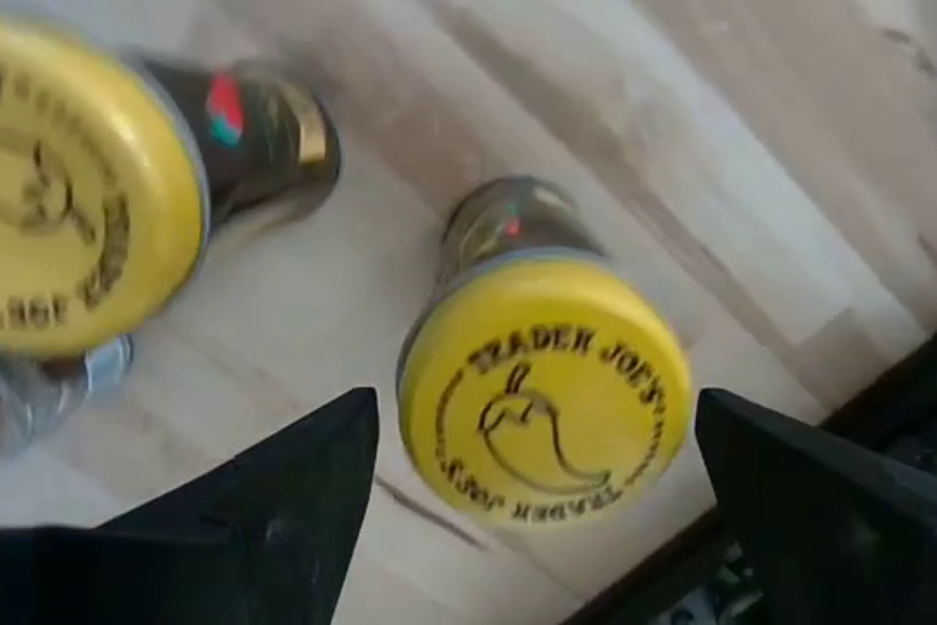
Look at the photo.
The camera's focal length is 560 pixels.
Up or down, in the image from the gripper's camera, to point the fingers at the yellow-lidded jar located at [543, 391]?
up
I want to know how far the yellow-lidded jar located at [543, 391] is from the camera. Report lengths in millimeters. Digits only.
90
